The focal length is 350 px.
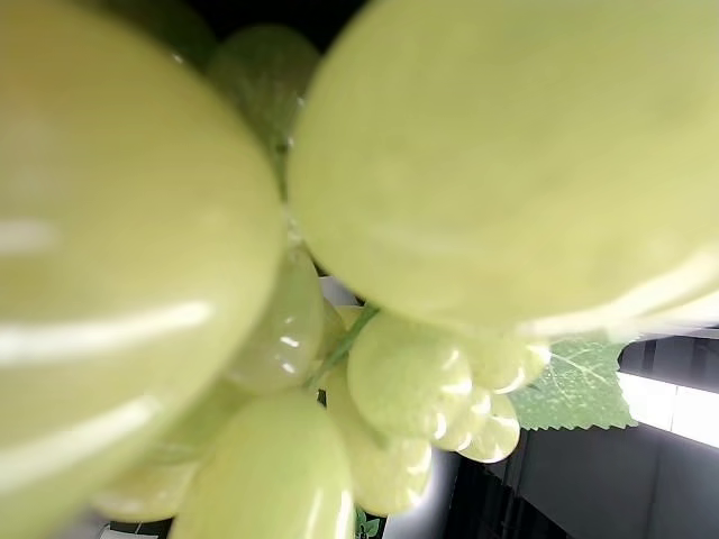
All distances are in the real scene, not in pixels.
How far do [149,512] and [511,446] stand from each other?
3.19 inches

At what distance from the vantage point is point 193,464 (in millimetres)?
61

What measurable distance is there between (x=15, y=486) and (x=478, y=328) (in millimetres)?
76

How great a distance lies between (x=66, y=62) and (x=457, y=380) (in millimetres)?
78

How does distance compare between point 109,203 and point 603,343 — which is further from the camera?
point 603,343

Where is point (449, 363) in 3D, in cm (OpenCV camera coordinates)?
(1.5, 1.3, 6.2)

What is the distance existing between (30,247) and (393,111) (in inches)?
2.18

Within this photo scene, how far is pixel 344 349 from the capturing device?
2.70 inches

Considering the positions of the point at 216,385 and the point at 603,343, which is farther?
the point at 603,343

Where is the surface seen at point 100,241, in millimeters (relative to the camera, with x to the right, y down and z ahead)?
(-38, -7, 50)

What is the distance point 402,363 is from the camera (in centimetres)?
6.1

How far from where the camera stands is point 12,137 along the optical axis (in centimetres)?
4.9

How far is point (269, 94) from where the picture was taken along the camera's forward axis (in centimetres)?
6.2

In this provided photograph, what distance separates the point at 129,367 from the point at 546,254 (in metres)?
0.066

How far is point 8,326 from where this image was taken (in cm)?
4.8

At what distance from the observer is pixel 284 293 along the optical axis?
0.064m

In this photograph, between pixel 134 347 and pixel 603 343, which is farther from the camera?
pixel 603 343

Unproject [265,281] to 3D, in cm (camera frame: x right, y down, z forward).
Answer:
(-1.8, -0.2, 6.2)

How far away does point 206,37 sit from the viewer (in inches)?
2.53

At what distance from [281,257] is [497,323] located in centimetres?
4.2

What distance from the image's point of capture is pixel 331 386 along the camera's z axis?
69 millimetres
